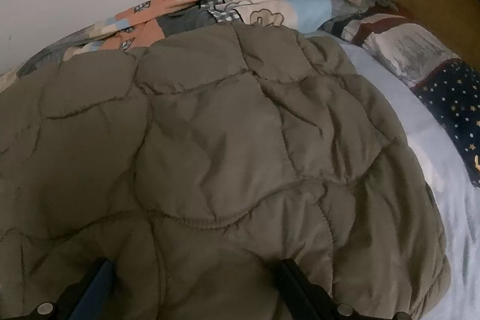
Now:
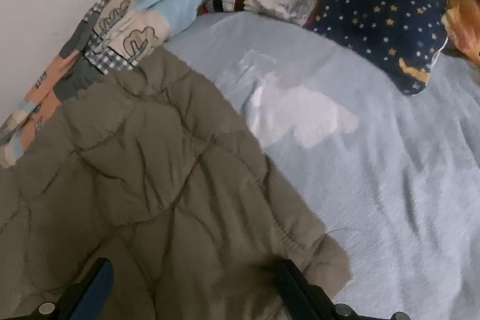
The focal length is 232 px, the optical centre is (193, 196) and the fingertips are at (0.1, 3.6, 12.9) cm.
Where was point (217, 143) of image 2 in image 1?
[398, 144]
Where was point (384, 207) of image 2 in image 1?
[453, 256]
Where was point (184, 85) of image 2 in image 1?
[361, 83]
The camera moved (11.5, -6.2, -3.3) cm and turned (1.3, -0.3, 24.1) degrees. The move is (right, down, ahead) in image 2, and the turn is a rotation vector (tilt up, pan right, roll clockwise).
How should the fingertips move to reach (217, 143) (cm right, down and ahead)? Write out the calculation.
Match in image 1: (398, 144)
Lens distortion: too large to triangulate
Depth ≈ 15.6 cm
Right of the camera = (x − centre x) × depth ÷ focal length = (217 − 193) × 15.6 ÷ 232 = 1.6 cm
Down from the camera = (y − centre y) × depth ÷ focal length = (143 − 196) × 15.6 ÷ 232 = -3.6 cm
Offset = (right, down, depth) − fingertips = (1.6, -3.6, 15.6) − (0.1, 3.6, 12.9) = (1.5, -7.2, 2.7) cm
Between the fingers? no
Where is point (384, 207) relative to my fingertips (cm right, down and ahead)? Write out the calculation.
Match in image 1: (453, 256)
Lens distortion: too large to triangulate
Depth ≈ 14.6 cm
Right of the camera ≈ 16.2 cm
Down from the camera ≈ 1.0 cm
Offset = (right, down, depth) − fingertips = (16.2, 1.0, 14.6) − (0.1, 3.6, 12.9) = (16.1, -2.6, 1.7) cm
Between the fingers? no
